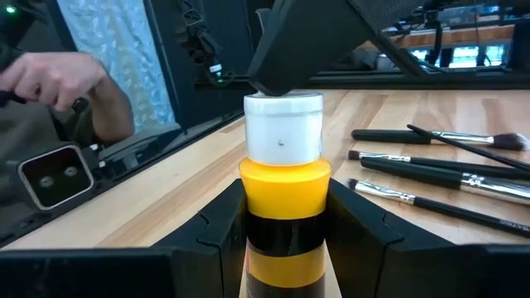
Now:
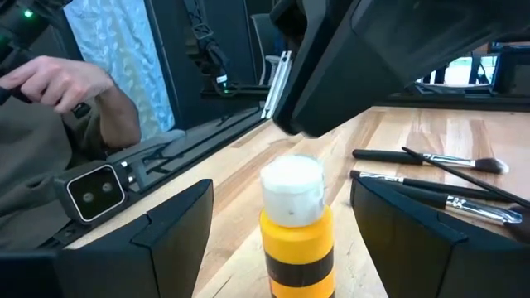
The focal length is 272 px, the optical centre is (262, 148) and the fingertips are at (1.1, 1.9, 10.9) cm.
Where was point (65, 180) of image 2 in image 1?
[17, 160]
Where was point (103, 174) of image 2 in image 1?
[66, 156]
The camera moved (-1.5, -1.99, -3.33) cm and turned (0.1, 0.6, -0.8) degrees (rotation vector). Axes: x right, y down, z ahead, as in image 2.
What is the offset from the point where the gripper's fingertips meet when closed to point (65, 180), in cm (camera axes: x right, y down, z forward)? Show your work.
Same point in image 1: (17, 160)
Lens distortion: small
Without the rotation = (17, 160) rotated by (-0.1, -0.6, 0.8) degrees = (12, 157)
Parallax in x = 12 - 65 = -53 px
Pixels from centre = 12 - 262 = -250 px
Depth = (focal length × move right - pixels from centre × move ahead) / parallax = (272 × (-1.5) - (-250) × (-3.33)) / (-53) = (-408 - 832.5) / (-53) = -1240.5 / (-53) = 23.4 cm
Right of the camera ≈ -17.2 cm
Down from the camera ≈ 2.8 cm
From the fingertips = (right, down, depth) - fingertips = (-17.2, 2.8, 23.4) - (1.1, 1.9, 10.9) = (-18.3, 0.9, 12.5) cm
If I closed now, would that point be between the fingertips? no
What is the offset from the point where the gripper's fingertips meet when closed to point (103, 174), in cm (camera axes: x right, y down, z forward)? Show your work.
Same point in image 1: (66, 156)
Lens distortion: small
Without the rotation = (66, 156) rotated by (-0.1, -0.6, 0.8) degrees = (62, 154)
Parallax in x = 62 - 103 = -41 px
Pixels from centre = 62 - 262 = -200 px
Depth = (focal length × move right - pixels from centre × move ahead) / parallax = (272 × (-1.5) - (-200) × (-3.33)) / (-41) = (-408 - 666) / (-41) = -1074 / (-41) = 26.2 cm
Right of the camera ≈ -15.6 cm
Down from the camera ≈ 2.5 cm
From the fingertips = (right, down, depth) - fingertips = (-15.6, 2.5, 26.2) - (1.1, 1.9, 10.9) = (-16.7, 0.6, 15.3) cm
If I closed now, would that point be between the fingertips? no
